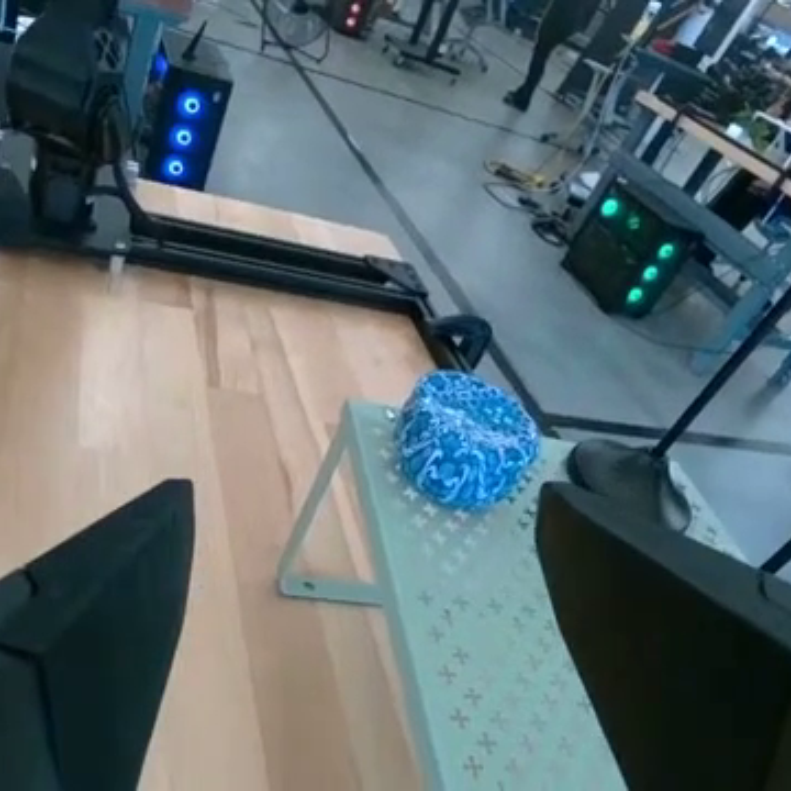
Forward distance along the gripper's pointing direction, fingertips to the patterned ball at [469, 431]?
18.1 cm
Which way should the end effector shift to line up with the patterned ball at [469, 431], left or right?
Right
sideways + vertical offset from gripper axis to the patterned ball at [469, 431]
5.8 cm to the right / 6.7 cm down
